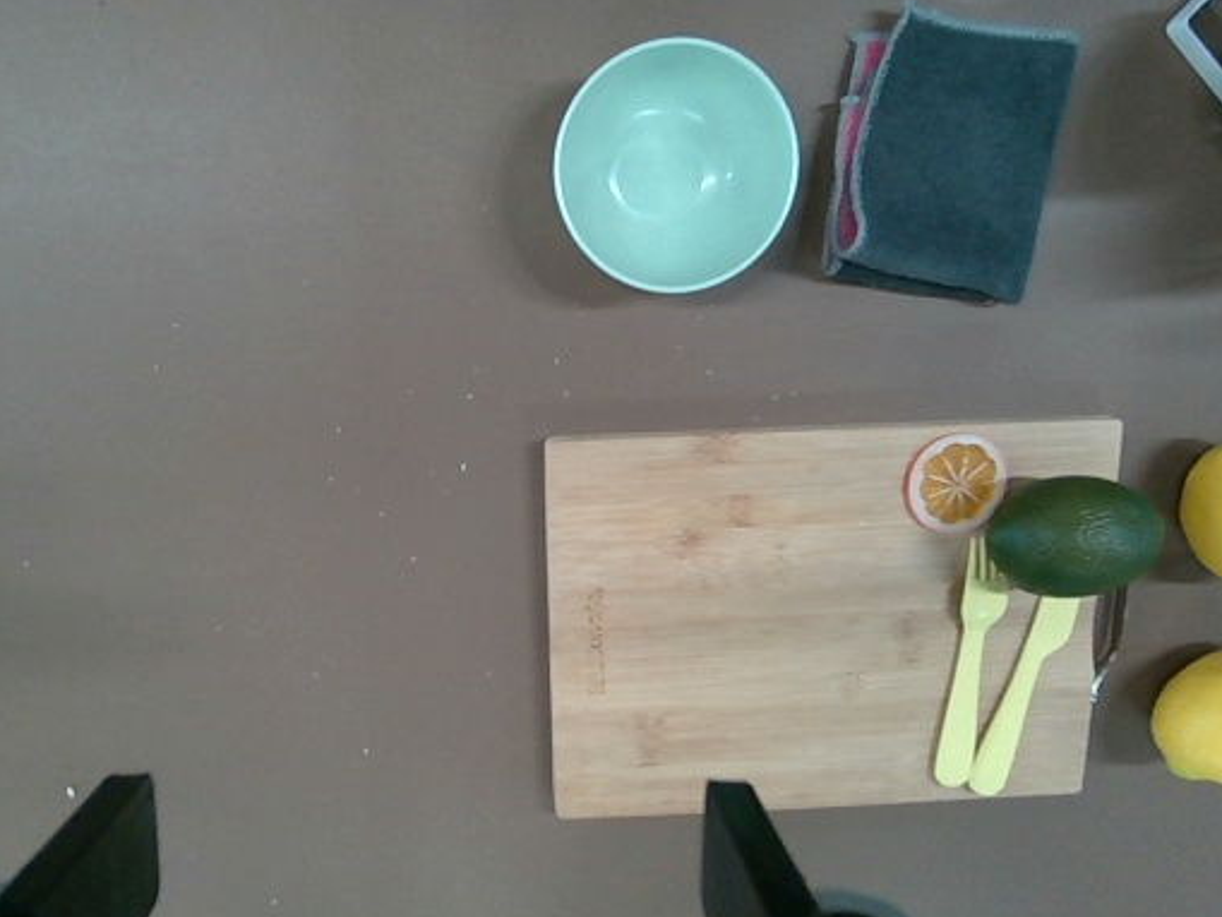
Which is the wider of the two in real life, the orange slice or the green bowl @ <680, 162>?
Answer:
The green bowl
Which horizontal direction in the frame leads the wooden cutting board @ <762, 632> to the orange slice?
Answer:
Right
Looking through the camera, how would the avocado @ <1074, 534> have to move, left/right, up/down and forward/back, to end up at the wooden cutting board @ <762, 632>?
Answer:
Left 5.7 in; down 2.5 in; forward 2.7 in
To reach the orange slice, does the green bowl @ <680, 162> need to go left or right, judging by the image?
Answer:
Right
